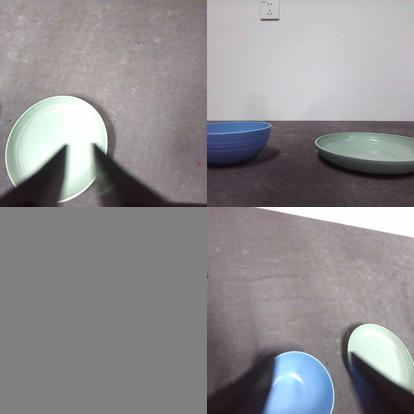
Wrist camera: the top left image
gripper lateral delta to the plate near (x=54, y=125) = Left by 2.1 inches.
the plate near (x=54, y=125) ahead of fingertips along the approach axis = 10.2 inches.
